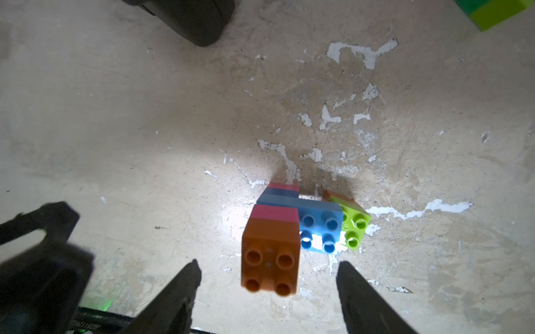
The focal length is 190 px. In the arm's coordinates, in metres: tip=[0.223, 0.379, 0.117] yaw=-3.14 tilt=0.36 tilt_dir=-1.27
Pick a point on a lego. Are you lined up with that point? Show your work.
Lego: at (270, 238)
Going straight down, the gripper lands at: (267, 270)
Offset right in the picture: about 0.001 m
Offset up in the picture: about 0.015 m
Picture right, in the arm's axes = (cos(yaw), sin(yaw)) = (cos(-3.14), sin(-3.14)) = (-1.000, -0.002)
Picture up, in the arm's axes = (-sin(yaw), cos(yaw)) = (0.002, -1.000)
Move = offset right * picture right + offset up * picture up = 0.001 * (-1.000, -0.002) + 0.015 * (0.002, -1.000) = (-0.001, -0.015) m
Target = tip + move = (0.223, 0.379) + (-0.001, -0.015) = (0.222, 0.364) m
Distance to move = sqrt((-0.001)^2 + (-0.015)^2) = 0.015 m
Lined up (within 0.02 m)? 0.015 < 0.02, so yes
